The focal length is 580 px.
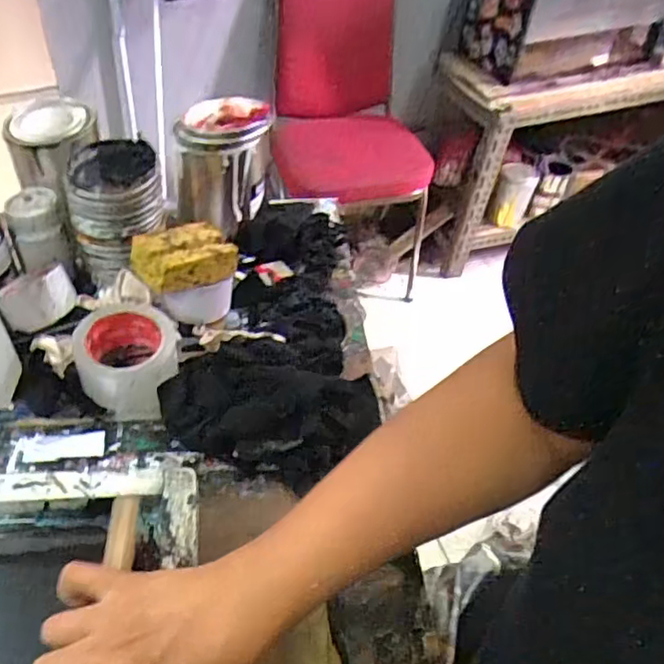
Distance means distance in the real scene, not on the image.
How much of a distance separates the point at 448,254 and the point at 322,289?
5.158 feet

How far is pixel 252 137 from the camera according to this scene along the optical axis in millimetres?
714

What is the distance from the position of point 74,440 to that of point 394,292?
5.782 feet

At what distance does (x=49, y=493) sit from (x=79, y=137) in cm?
43.2

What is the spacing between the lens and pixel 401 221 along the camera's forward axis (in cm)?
221.0

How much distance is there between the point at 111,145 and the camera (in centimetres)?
66.5

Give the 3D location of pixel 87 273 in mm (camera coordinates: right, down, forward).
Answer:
(-289, -68, 669)

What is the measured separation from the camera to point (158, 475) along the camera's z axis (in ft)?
1.557

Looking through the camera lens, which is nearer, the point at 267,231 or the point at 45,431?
the point at 45,431

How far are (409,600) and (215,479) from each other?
0.198 m

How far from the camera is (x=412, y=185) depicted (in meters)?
1.813

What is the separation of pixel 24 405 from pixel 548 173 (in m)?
1.992

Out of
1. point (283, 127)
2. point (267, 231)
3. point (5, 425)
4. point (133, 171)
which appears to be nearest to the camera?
point (5, 425)

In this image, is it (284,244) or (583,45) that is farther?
(583,45)

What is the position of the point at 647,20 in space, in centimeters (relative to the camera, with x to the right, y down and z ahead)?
(78.1, -77.8, 201.7)

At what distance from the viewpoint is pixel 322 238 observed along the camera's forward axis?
0.787m

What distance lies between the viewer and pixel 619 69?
2.100m

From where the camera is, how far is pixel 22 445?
514mm

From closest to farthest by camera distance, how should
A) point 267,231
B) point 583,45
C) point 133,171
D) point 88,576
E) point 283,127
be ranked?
point 88,576, point 133,171, point 267,231, point 283,127, point 583,45

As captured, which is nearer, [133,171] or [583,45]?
[133,171]

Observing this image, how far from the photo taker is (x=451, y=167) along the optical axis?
2.107 meters

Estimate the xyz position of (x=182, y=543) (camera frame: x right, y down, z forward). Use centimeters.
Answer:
(-11.8, 16.8, 42.8)

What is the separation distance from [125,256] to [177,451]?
0.252 metres
